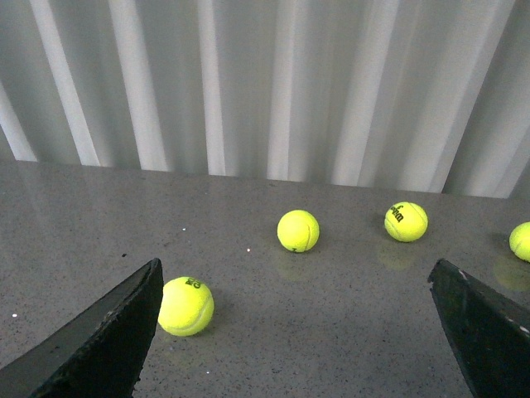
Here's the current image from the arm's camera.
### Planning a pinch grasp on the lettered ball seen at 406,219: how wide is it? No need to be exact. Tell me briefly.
Approximately 67 millimetres.

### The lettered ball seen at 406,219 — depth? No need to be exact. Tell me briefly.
Close to 537 millimetres.

